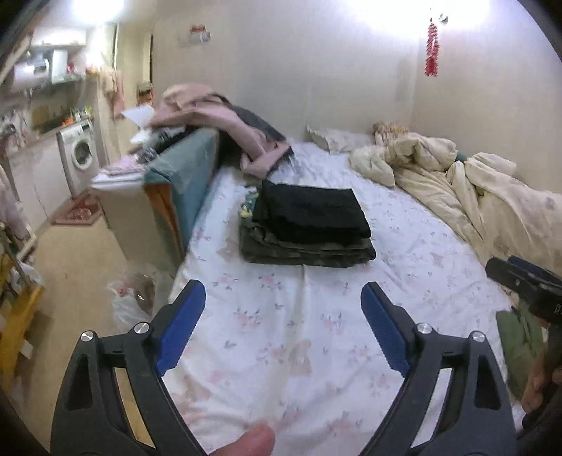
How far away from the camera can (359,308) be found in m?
0.399

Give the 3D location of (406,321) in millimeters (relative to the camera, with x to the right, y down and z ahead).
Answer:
(52, 40, 74)

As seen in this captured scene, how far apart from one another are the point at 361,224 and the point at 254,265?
26.2cm

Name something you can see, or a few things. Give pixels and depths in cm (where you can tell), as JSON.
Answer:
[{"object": "green garment", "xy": [520, 337]}, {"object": "washing machine", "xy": [78, 154]}, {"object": "folded camouflage garment", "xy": [306, 251], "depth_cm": 47.9}, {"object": "cream duvet", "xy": [474, 196]}, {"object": "floral bed sheet", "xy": [281, 333], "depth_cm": 34.6}]

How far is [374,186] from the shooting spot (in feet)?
2.990

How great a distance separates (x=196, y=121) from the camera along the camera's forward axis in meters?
0.774

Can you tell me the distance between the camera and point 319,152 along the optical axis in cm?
125.9

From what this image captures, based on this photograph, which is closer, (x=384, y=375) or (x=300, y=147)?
(x=384, y=375)

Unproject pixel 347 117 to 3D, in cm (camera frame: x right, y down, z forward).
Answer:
(48.7, -81.4, 142.8)

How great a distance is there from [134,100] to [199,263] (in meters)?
3.279

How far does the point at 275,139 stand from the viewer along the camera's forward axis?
104.6 cm

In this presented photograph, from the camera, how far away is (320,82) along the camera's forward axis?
1269 mm

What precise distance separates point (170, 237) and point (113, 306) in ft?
1.726

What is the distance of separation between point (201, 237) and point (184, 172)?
0.158 metres

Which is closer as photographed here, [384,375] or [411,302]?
[384,375]

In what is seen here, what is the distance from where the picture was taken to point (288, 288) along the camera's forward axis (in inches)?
17.14

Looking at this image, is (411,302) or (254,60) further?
(254,60)

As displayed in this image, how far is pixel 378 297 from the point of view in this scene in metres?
0.094
